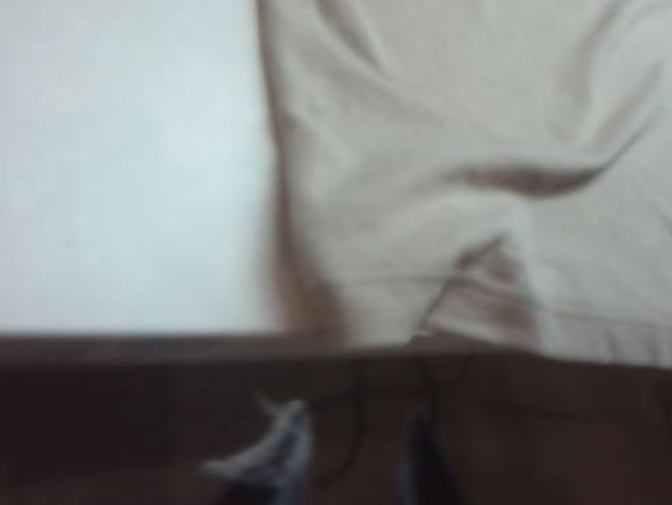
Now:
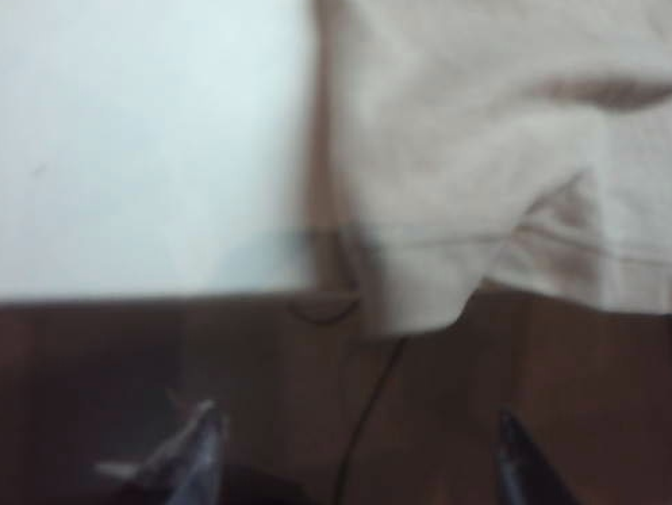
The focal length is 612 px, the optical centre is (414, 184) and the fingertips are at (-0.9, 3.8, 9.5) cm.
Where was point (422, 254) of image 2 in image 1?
[369, 289]
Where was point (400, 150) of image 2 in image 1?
[346, 218]
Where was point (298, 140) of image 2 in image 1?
[266, 219]
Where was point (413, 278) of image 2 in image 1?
[363, 306]
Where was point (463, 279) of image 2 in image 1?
[407, 309]
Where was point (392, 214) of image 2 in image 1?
[342, 261]
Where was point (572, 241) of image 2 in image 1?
[505, 295]
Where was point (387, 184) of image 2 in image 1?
[337, 241]
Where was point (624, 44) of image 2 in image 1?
[528, 144]
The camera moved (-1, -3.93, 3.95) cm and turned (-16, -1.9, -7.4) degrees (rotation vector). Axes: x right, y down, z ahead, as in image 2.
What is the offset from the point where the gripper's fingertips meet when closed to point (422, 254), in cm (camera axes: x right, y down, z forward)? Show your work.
Same point in image 1: (369, 289)
Lens distortion: small
Without the rotation = (369, 289) rotated by (16, 1.9, 7.4) degrees = (388, 112)
Disparity in y = 112 − 254 = -142 px
Pixels from centre = 112 − 184 = -72 px
Depth = (focal length × move down − pixels from centre × move ahead) / disparity = (612 × (-3.93) − (-72) × 3.95) / (-142) = (-2405.16 − (-284.4)) / (-142) = -2120.76 / (-142) = 14.9 cm
Right of the camera = (x − centre x) × depth / focal length = (422 − 414) × 14.9 / 612 = 0.2 cm
Down from the camera = (y − centre y) × depth / focal length = (254 − 184) × 14.9 / 612 = 1.7 cm
Offset = (right, down, depth) − fingertips = (0.2, 1.7, 14.9) − (-0.9, 3.8, 9.5) = (1.1, -2.1, 5.4) cm
Between the fingers? no
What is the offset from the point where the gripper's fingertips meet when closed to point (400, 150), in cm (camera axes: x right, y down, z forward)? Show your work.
Same point in image 1: (346, 218)
Lens distortion: small
Without the rotation = (346, 218) rotated by (16, 1.9, 7.4) degrees = (372, 37)
Disparity in y = 37 − 150 = -113 px
Pixels from centre = 37 − 184 = -147 px
Depth = (focal length × move down − pixels from centre × move ahead) / disparity = (612 × (-3.93) − (-147) × 3.95) / (-113) = (-2405.16 − (-580.65)) / (-113) = -1824.51 / (-113) = 16.1 cm
Right of the camera = (x − centre x) × depth / focal length = (400 − 414) × 16.1 / 612 = -0.4 cm
Down from the camera = (y − centre y) × depth / focal length = (150 − 184) × 16.1 / 612 = -0.9 cm
Offset = (right, down, depth) − fingertips = (-0.4, -0.9, 16.1) − (-0.9, 3.8, 9.5) = (0.5, -4.7, 6.6) cm
Between the fingers? no
